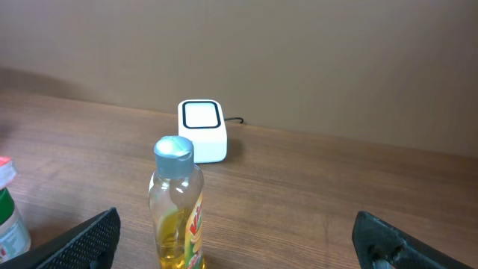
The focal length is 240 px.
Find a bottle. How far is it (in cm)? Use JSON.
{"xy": [177, 217], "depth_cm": 19.9}
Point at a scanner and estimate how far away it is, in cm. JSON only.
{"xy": [202, 131], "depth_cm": 45.3}
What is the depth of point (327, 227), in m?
0.34
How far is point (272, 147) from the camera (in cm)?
54.0
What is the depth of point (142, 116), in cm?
65.2
